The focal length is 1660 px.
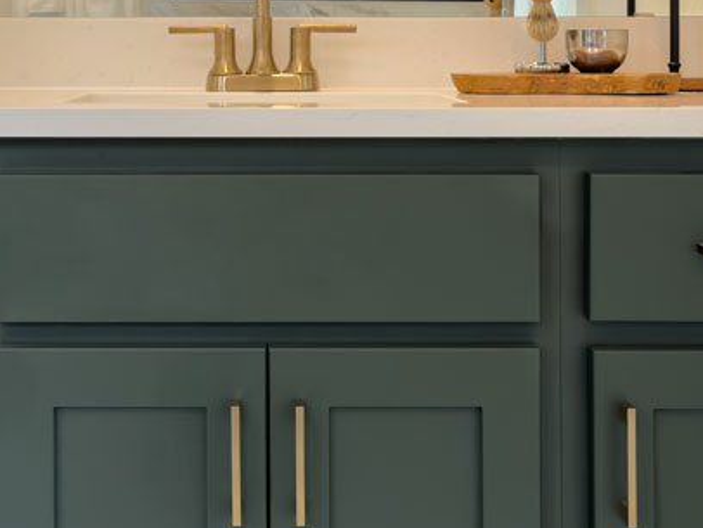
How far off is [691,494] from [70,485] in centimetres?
64

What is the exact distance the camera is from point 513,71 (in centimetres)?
227

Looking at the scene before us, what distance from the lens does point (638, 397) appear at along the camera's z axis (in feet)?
5.56

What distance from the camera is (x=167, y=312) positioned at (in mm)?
1687

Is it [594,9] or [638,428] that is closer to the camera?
[638,428]

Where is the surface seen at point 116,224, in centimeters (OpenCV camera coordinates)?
(-24, -4, 168)

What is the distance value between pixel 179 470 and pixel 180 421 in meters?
0.05

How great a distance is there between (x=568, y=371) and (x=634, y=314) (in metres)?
0.09

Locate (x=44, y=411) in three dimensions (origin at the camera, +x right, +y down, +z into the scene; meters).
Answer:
(-0.32, 0.15, 1.69)

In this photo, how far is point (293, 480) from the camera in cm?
170

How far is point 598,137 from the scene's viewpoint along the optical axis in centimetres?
169

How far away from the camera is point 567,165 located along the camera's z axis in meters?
1.70

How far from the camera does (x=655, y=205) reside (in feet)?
5.53

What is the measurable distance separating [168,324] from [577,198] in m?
0.44

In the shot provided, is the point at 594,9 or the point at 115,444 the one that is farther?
the point at 594,9

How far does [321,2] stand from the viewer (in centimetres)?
232

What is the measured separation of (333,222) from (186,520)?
0.34m

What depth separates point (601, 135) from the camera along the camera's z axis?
1679mm

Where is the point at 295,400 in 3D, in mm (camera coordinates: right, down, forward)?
(-58, 141, 1695)

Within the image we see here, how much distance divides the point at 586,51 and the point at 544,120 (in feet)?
1.77

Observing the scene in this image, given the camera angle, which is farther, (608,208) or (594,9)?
(594,9)
